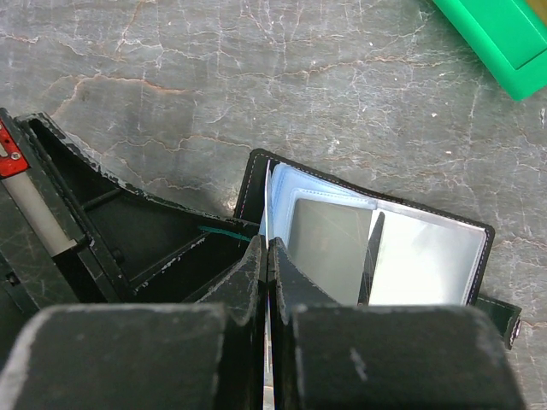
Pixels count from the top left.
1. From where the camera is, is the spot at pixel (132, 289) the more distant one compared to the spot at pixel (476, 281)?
No
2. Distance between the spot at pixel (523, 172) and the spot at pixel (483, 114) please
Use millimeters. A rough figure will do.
About 43 millimetres apart.
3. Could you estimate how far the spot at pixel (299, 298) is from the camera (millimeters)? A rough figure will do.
I'd say 83 millimetres.
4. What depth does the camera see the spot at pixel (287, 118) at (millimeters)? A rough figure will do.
Somewhere near 225 millimetres.
